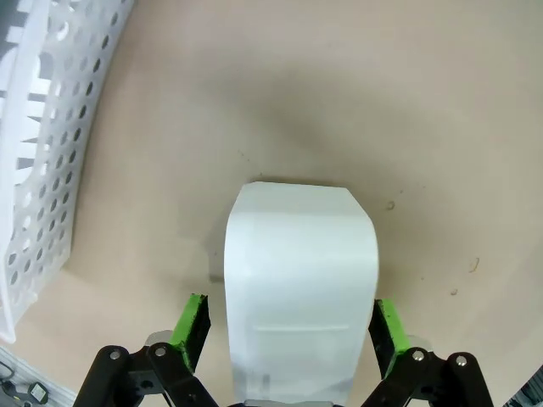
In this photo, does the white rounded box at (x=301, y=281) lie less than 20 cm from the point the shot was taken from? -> Yes
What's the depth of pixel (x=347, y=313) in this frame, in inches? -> Around 3.6 in
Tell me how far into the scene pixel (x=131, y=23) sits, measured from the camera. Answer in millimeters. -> Around 121 mm
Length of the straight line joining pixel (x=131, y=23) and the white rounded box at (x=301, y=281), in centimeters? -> Around 14.0 cm
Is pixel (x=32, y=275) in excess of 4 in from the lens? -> Yes
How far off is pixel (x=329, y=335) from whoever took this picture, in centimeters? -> Around 9.3 cm
